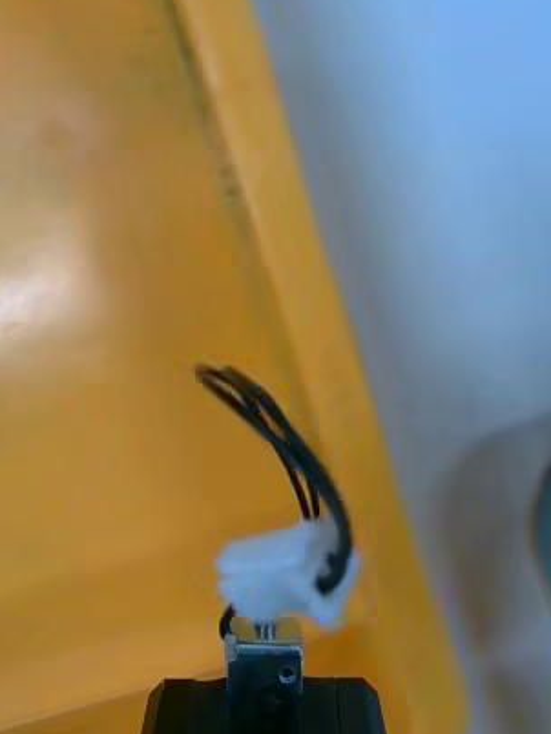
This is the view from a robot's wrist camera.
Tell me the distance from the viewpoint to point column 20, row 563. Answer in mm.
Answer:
274 mm
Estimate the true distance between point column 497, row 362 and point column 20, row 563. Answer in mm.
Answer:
196 mm
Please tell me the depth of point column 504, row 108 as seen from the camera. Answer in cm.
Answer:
24.7 cm
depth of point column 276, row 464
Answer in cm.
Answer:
26.8 cm
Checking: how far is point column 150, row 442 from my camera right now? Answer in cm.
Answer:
26.6 cm
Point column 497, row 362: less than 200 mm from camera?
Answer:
Nope
